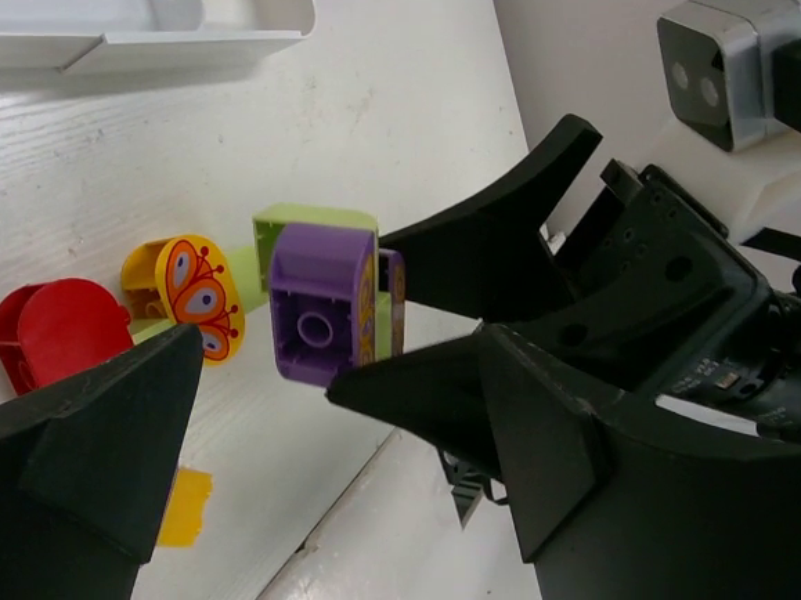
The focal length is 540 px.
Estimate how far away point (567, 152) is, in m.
0.215
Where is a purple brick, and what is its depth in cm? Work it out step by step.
Position in the image: (320, 281)
Edges: (322, 226), (322, 386)
Apparent span = 386 - 226 = 160 px
Real span ≈ 5.6 cm
Distance from the camera = focal length × real span / apparent span = 540 × 5.6 / 160 = 18.9 cm
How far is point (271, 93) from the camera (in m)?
0.332
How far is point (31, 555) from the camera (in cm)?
7.4
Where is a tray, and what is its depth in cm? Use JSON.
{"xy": [80, 4], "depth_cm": 24.1}
